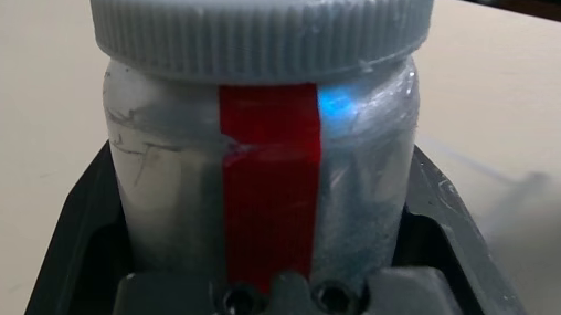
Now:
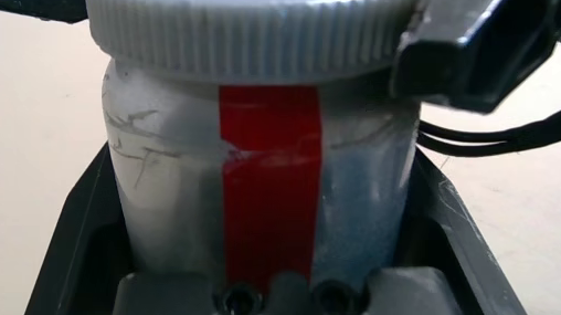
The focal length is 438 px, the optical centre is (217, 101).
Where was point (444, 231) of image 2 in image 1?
on the gripper
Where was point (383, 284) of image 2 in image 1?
on the gripper
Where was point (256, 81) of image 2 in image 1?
on the gripper
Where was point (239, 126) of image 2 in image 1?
moved
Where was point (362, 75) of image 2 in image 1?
on the gripper
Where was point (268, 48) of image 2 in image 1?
moved
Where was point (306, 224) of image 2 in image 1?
on the gripper
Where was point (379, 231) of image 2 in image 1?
on the gripper
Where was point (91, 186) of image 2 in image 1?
on the gripper
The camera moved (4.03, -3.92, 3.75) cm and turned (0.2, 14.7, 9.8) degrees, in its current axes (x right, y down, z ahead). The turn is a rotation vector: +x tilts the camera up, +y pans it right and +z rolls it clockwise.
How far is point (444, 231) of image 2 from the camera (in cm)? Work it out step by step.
Match in image 1: it moves with the camera, so can't triangulate
Depth by eye ≈ 7.7 cm
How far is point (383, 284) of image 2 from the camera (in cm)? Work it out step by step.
Match in image 1: it moves with the camera, so can't triangulate
Depth by eye ≈ 6.2 cm
